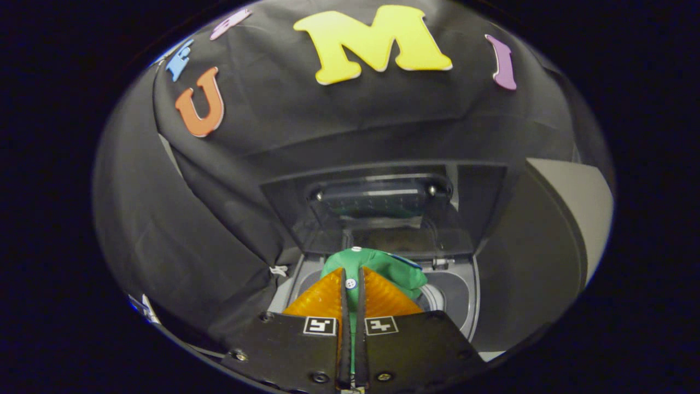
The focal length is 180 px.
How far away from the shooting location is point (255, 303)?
0.883 metres

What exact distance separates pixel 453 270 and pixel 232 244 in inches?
40.74

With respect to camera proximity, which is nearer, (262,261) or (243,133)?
(243,133)

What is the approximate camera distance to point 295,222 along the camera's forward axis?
31.6cm

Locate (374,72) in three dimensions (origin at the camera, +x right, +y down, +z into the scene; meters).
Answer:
(0.050, -0.375, 0.339)

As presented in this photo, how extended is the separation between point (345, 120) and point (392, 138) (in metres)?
0.149

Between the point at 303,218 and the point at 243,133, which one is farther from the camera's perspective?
the point at 243,133

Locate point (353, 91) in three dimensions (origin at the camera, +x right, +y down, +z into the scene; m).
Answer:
(-0.005, -0.326, 0.386)

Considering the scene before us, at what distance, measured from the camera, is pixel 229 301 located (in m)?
0.745

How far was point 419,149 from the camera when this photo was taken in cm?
50.8

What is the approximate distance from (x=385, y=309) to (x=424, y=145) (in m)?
0.530

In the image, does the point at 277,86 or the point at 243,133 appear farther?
the point at 243,133

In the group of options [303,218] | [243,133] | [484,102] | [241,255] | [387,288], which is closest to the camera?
[387,288]

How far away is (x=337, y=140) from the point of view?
502mm

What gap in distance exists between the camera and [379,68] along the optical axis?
0.325 metres

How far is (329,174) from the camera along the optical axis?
0.772 feet

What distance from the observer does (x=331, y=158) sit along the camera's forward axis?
550 millimetres

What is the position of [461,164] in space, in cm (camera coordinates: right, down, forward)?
(13.4, -4.9, 18.7)

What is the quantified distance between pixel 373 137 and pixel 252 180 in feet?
1.658

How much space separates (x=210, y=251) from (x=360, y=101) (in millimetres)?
1049

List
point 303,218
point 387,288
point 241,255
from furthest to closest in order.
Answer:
point 241,255, point 303,218, point 387,288

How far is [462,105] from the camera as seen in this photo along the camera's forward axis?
378 mm

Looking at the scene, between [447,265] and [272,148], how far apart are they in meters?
0.614
